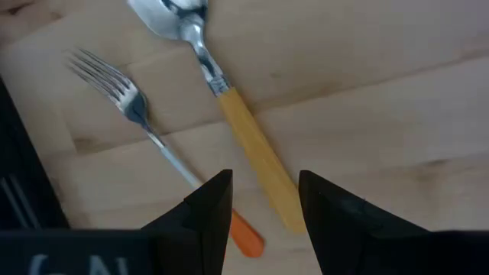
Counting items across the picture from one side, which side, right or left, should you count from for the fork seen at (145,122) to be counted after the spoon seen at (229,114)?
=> right
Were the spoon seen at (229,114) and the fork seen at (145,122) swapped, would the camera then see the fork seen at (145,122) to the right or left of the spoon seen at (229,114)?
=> right
